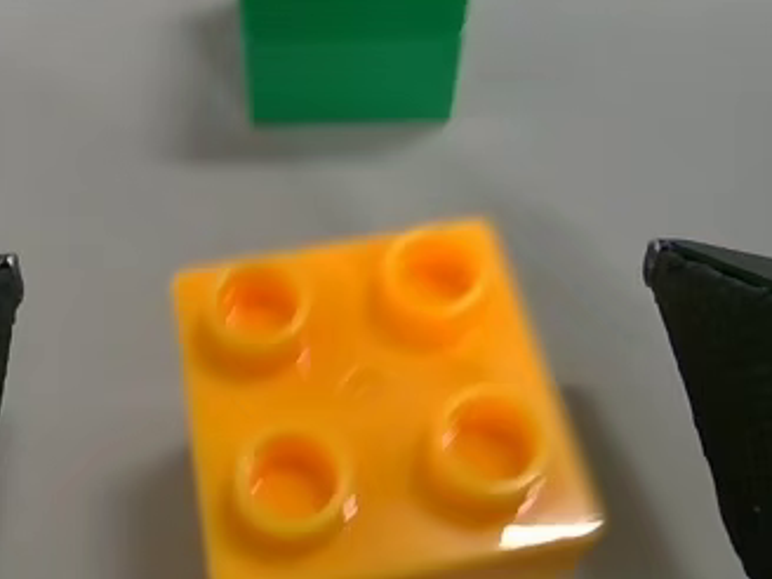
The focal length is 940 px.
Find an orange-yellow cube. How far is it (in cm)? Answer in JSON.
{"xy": [398, 502], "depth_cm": 8.0}
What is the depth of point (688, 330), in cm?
9.5
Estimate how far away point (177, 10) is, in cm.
15.3
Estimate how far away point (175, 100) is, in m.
0.14
